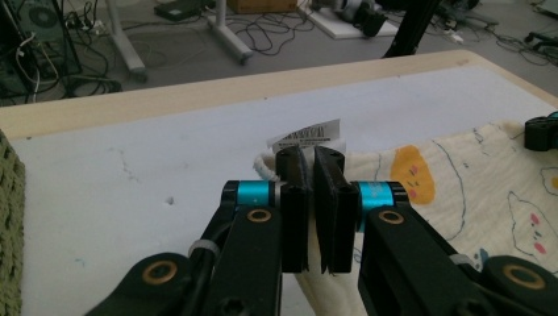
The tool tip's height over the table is 9 cm.
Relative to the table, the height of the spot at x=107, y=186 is 0 cm.
